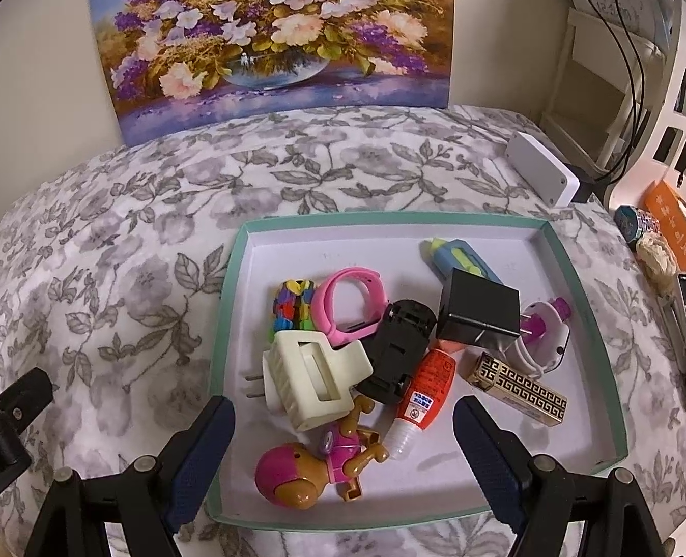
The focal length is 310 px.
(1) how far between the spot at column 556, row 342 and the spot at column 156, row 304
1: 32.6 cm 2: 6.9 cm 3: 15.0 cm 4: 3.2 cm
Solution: 1
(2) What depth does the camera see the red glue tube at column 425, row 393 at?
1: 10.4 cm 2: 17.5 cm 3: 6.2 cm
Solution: 2
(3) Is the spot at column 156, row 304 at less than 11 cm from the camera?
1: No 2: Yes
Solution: 1
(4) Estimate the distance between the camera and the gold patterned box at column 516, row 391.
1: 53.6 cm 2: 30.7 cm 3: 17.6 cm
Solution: 3
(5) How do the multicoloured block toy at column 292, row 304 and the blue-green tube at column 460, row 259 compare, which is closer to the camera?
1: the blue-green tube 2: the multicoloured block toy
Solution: 2
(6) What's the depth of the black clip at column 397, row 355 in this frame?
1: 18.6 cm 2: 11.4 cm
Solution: 1
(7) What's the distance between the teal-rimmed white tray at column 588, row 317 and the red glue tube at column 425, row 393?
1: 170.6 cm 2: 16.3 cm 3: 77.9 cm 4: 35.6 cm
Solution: 2
